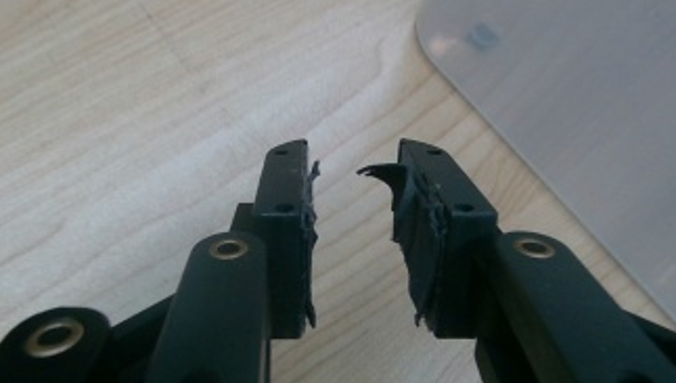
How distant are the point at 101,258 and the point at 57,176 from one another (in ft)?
0.111

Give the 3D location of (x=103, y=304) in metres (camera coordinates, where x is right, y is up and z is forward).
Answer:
(-0.073, -0.035, 0.138)

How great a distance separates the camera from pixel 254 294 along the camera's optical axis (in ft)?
0.218

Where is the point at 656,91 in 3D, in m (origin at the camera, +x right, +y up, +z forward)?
(0.121, 0.038, 0.175)

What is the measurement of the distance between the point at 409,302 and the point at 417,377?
23 mm

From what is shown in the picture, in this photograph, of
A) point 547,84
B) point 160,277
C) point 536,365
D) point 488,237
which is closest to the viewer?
point 536,365

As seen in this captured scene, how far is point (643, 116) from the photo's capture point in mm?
171

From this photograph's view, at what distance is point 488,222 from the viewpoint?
82mm

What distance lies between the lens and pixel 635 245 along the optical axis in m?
0.162

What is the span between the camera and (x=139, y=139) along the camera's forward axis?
0.158 meters

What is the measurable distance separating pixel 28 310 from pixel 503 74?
0.177 m

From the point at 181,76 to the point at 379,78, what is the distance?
0.076 metres

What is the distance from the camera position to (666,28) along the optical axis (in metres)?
0.187

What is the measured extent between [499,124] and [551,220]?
3.9cm

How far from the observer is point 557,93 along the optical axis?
0.165 m

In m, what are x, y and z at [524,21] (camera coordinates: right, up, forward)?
(0.072, 0.066, 0.178)

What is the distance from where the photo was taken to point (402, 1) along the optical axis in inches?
7.55

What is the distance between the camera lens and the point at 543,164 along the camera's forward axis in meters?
0.164

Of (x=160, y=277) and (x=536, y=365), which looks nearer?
(x=536, y=365)

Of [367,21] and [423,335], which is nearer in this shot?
[423,335]

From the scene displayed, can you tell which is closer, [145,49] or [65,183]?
[65,183]

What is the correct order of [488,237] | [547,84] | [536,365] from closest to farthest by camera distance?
1. [536,365]
2. [488,237]
3. [547,84]

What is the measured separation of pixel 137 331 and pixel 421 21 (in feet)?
0.514
